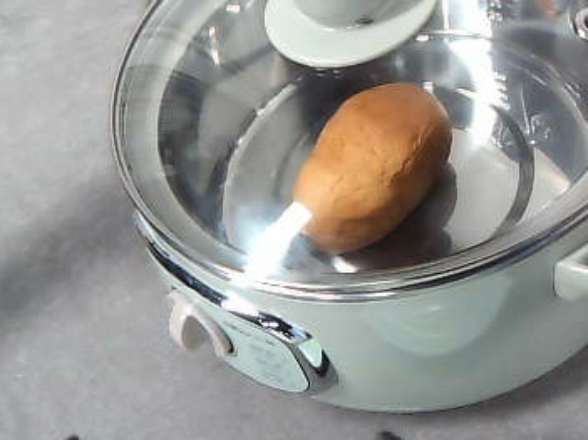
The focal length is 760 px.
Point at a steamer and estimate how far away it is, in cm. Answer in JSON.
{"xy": [431, 348], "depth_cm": 29.9}
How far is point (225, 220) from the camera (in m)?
0.420
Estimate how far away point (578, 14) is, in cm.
33.3
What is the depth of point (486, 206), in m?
0.387
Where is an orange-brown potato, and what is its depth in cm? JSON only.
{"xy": [374, 166], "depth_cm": 34.4}
